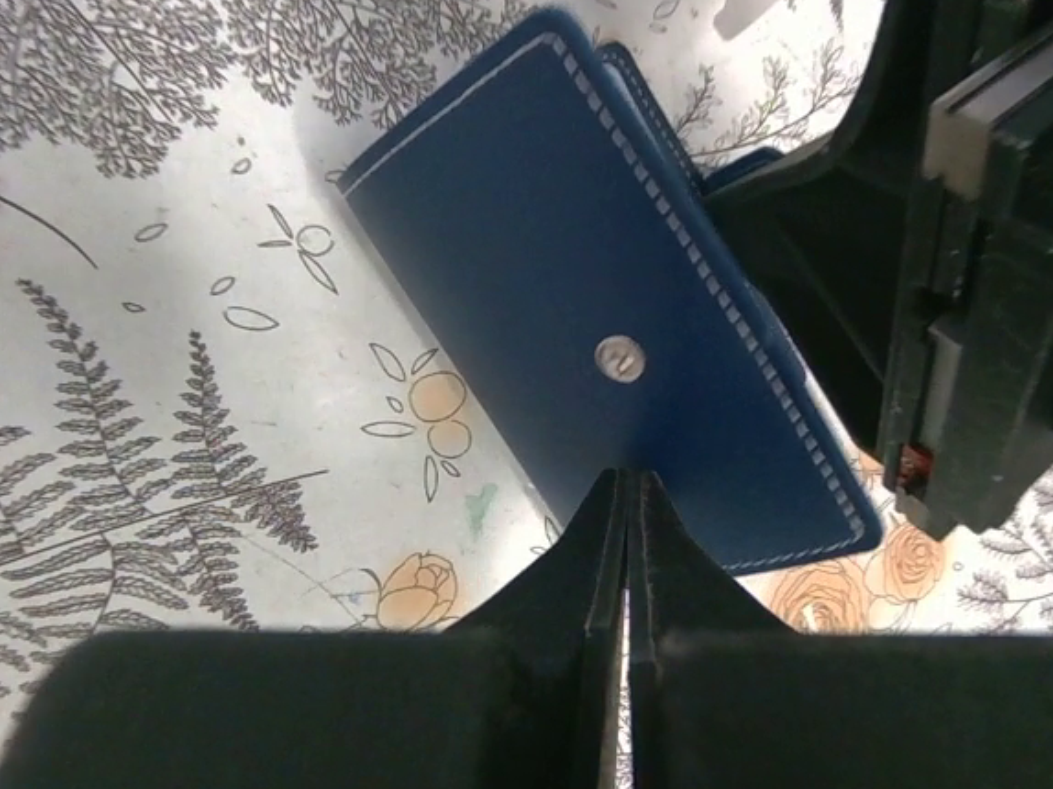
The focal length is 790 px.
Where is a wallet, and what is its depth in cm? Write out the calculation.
Location: (521, 195)
Edge pixels: (464, 69), (791, 563)
Size in the image = √((791 - 464)² + (563 - 69)²) = 592 px
Physical size ≈ 10.1 cm
Distance from the camera = focal length · physical size / size in the image = 790 · 10.1 / 592 = 13.5 cm
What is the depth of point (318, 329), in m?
0.16
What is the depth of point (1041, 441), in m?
0.11
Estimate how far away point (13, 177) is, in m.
0.14
